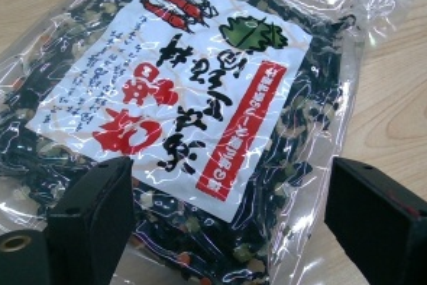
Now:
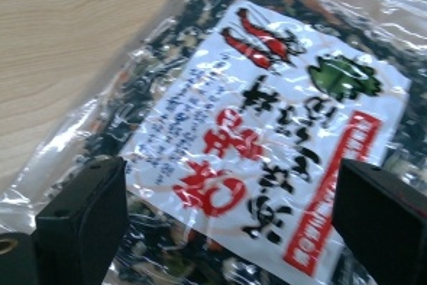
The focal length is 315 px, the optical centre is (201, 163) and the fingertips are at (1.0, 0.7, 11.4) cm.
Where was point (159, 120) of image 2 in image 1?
[80, 75]
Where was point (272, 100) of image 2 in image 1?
[188, 54]
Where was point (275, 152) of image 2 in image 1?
[190, 97]
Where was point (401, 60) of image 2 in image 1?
[305, 21]
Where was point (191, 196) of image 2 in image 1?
[110, 139]
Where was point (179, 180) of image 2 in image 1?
[98, 127]
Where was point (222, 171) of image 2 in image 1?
[140, 116]
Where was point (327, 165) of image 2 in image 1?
[237, 105]
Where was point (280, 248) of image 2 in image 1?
[193, 177]
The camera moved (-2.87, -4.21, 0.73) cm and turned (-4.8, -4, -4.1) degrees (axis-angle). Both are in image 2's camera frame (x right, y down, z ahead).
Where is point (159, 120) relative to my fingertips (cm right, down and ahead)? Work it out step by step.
Match in image 1: (80, 75)
Lens distortion: small
Without the rotation = (80, 75) rotated by (4.8, 4, 4.1) degrees = (109, 40)
Disparity in y = 40 - 120 = -80 px
Pixels from centre = 40 - 163 = -123 px
Depth = (focal length * move down - pixels from centre * move ahead) / disparity = (315 * (-4.21) - (-123) * 0.73) / (-80) = (-1326.15 - (-89.79)) / (-80) = -1236.36 / (-80) = 15.5 cm
Right of the camera = (x - centre x) * depth / focal length = (159 - 201) * 15.5 / 315 = -2.1 cm
Down from the camera = (y - centre y) * depth / focal length = (120 - 163) * 15.5 / 315 = -2.1 cm
Offset = (right, down, depth) - fingertips = (-2.1, -2.1, 15.5) - (1.0, 0.7, 11.4) = (-3.1, -2.8, 4.1) cm
Would the fingertips close on that exact spot? no
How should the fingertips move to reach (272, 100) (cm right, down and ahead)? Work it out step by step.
Match in image 1: (188, 54)
Lens distortion: small
Without the rotation = (188, 54) rotated by (4.8, 4, 4.1) degrees = (219, 24)
Disparity in y = 24 - 100 = -76 px
Pixels from centre = 24 - 163 = -139 px
Depth = (focal length * move down - pixels from centre * move ahead) / disparity = (315 * (-4.21) - (-139) * 0.73) / (-76) = (-1326.15 - (-101.47)) / (-76) = -1224.68 / (-76) = 16.1 cm
Right of the camera = (x - centre x) * depth / focal length = (272 - 201) * 16.1 / 315 = 3.6 cm
Down from the camera = (y - centre y) * depth / focal length = (100 - 163) * 16.1 / 315 = -3.2 cm
Offset = (right, down, depth) - fingertips = (3.6, -3.2, 16.1) - (1.0, 0.7, 11.4) = (2.6, -3.9, 4.7) cm
Would the fingertips close on that exact spot? no
